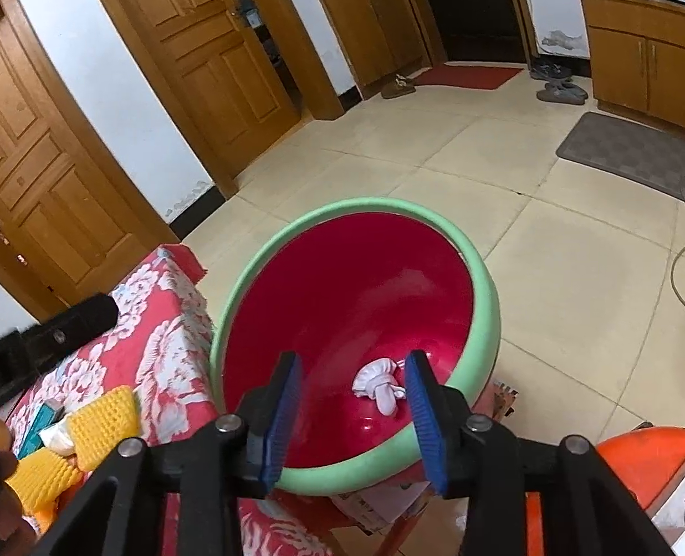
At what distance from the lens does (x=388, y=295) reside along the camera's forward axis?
1.262 feet

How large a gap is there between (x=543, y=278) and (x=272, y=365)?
721 millimetres

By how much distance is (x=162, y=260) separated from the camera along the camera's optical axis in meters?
0.405

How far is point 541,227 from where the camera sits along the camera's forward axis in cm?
86.2

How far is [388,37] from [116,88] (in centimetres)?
182.9

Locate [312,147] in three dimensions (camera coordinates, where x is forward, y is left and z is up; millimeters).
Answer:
(1887, 179, 762)

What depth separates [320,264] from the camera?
1.151 ft

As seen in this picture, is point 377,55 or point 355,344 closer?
point 355,344

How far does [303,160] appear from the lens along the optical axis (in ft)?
5.924

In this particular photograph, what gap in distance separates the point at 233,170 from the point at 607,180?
2.051 meters

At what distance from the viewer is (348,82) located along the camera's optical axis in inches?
80.55

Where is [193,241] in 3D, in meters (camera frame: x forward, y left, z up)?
(1.717, 0.807, 0.194)

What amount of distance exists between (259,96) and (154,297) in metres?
2.157

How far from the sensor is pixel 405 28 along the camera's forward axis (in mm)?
2012

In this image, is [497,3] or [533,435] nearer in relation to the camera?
[533,435]

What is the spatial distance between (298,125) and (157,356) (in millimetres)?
2335

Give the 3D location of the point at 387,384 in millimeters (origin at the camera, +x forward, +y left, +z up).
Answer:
(418, -57, -136)

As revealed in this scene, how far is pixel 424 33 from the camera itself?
2.048m

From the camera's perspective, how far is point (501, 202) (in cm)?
99.8

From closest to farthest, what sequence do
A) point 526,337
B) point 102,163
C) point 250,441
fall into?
1. point 250,441
2. point 526,337
3. point 102,163

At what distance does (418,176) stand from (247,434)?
1.310m

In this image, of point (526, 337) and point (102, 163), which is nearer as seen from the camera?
point (526, 337)

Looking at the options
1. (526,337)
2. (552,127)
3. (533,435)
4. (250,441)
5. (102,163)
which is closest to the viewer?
(250,441)
